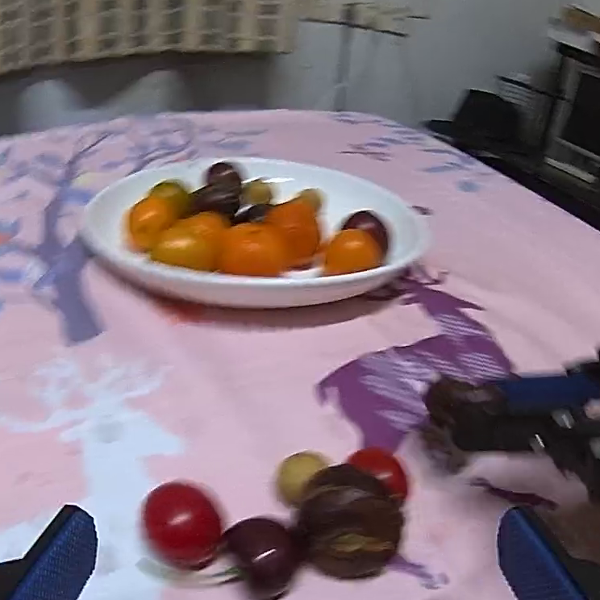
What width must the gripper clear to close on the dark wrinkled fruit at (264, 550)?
approx. 2.1 cm
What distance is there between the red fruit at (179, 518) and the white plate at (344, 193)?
approx. 35.2 cm
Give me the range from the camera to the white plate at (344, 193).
approx. 42.9 cm
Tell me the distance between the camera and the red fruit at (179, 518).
approx. 16.1 cm
